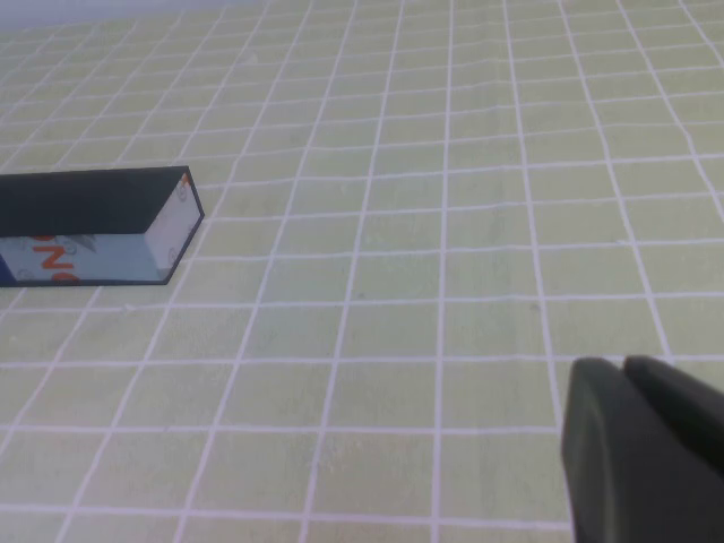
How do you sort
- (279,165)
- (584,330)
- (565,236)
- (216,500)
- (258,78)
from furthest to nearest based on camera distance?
1. (258,78)
2. (279,165)
3. (565,236)
4. (584,330)
5. (216,500)

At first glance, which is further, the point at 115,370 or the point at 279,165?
the point at 279,165

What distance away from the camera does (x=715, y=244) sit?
35.5cm

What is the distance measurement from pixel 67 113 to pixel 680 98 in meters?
0.489

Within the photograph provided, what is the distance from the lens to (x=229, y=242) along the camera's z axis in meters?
0.419

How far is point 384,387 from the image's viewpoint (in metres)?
0.315

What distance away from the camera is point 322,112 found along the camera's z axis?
53.3 cm

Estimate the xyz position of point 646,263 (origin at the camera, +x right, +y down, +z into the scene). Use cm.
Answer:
(14.6, -1.2, 35.2)

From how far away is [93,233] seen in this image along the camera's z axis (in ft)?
1.246

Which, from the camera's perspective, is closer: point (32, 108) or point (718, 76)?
point (718, 76)

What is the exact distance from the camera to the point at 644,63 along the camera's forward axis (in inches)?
20.30

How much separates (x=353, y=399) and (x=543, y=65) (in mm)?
350

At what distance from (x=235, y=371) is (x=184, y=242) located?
0.390ft

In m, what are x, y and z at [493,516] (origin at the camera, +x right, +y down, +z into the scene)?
(0.050, 0.087, 0.260)

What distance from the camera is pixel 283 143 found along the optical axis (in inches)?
19.92

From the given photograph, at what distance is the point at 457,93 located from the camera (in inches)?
20.65

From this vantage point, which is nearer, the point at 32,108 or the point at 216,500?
the point at 216,500

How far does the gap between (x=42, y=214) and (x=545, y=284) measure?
285 mm

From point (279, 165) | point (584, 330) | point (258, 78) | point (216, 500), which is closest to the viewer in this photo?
point (216, 500)

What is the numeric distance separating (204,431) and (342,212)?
0.171 m

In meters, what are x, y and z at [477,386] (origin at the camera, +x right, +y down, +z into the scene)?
(0.053, 0.045, 0.308)

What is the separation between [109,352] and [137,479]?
0.087 metres

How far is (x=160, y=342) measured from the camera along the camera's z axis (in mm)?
360
